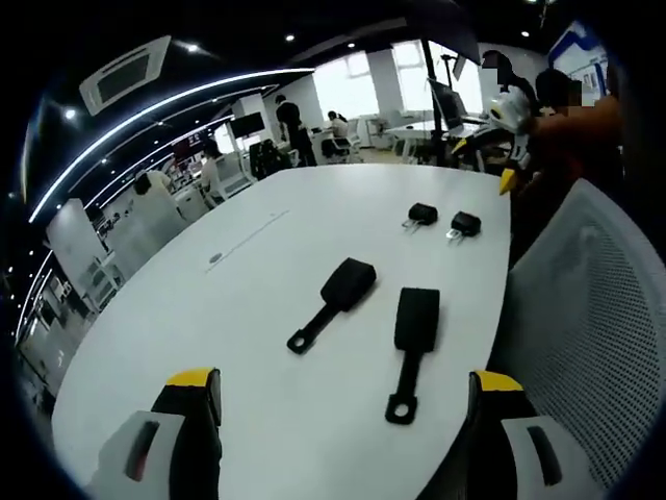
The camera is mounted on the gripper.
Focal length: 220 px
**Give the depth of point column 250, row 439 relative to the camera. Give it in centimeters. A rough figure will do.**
About 17 cm.

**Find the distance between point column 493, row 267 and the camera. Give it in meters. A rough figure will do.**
About 0.29 m.

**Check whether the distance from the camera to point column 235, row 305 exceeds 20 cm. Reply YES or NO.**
YES.

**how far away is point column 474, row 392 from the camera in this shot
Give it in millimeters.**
About 79 mm.

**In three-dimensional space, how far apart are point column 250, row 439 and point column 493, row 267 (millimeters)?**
About 406 mm.

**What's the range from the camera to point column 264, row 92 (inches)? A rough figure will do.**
About 177 in.

